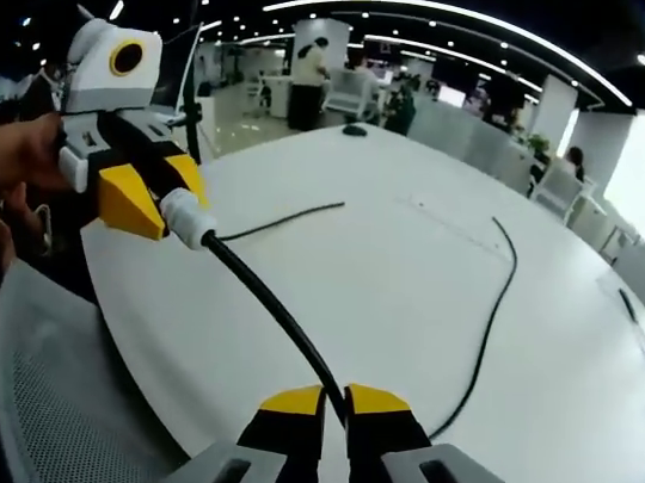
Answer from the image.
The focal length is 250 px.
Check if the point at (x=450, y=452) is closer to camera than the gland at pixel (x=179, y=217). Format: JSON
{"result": true}
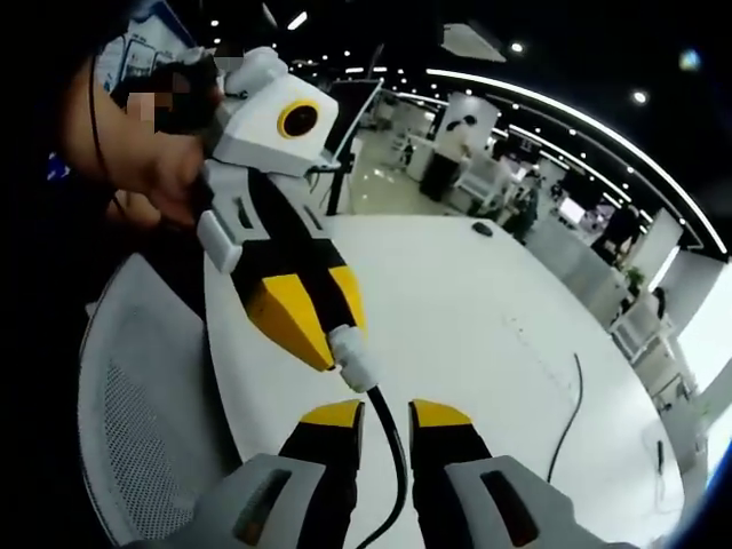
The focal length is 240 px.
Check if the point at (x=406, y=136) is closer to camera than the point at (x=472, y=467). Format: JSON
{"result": false}
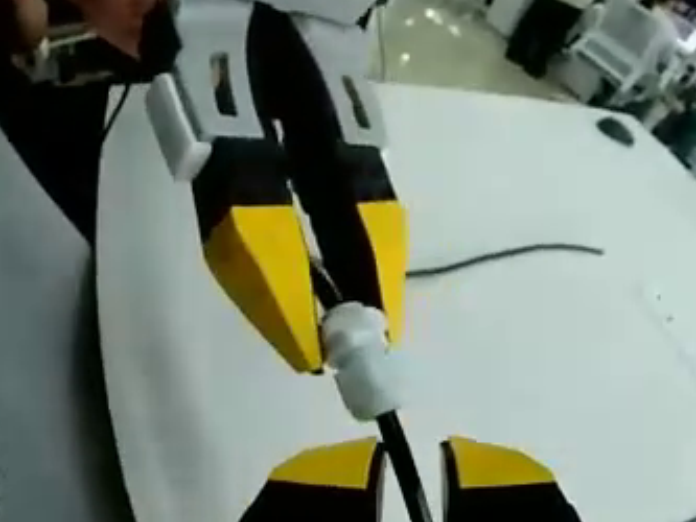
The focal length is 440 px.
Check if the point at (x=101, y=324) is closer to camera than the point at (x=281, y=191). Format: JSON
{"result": false}
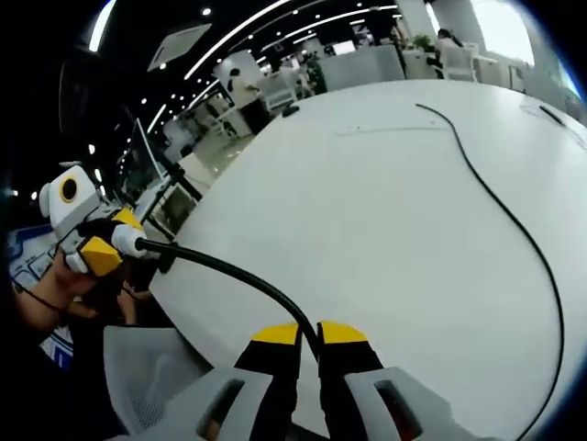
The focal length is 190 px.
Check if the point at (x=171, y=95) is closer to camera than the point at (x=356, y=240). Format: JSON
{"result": false}
